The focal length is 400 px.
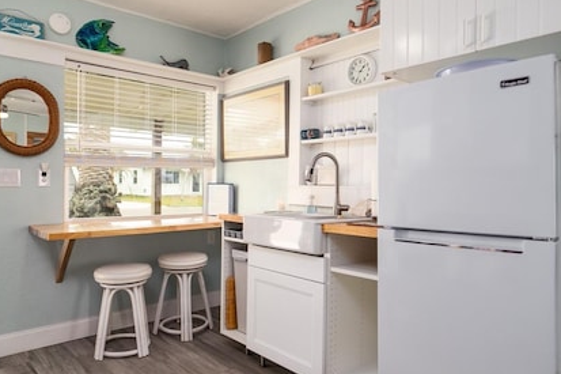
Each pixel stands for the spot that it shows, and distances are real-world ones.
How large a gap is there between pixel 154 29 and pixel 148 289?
2262 mm

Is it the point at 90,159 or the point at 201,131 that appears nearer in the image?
the point at 90,159

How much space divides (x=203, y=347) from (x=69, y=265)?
1197 millimetres

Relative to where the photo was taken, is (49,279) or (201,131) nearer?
(49,279)

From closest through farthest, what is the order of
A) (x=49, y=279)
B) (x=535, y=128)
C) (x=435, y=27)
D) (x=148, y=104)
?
(x=535, y=128)
(x=435, y=27)
(x=49, y=279)
(x=148, y=104)

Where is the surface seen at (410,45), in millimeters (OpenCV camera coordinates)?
(658, -716, 2048)

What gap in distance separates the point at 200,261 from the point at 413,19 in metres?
2.15

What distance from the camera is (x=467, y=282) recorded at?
144 centimetres

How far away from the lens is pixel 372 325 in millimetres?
2336

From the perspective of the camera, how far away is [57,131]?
288 cm

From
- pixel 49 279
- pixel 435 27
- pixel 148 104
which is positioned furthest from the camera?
pixel 148 104

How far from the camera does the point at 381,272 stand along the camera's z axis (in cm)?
171

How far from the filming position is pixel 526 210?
1.32 meters

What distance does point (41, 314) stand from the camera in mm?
2851

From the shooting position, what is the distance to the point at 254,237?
8.26 feet

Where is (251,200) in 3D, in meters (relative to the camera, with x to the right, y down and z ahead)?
(-0.26, 0.12, 3.60)

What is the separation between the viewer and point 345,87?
2.89 m

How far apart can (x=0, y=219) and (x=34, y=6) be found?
5.09ft

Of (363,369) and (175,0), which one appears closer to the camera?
(363,369)

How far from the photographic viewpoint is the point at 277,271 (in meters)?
2.38

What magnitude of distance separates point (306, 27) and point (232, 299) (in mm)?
2172

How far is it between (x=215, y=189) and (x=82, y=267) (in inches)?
51.7

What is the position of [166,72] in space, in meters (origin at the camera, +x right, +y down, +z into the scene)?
(-1.01, -1.00, 3.48)
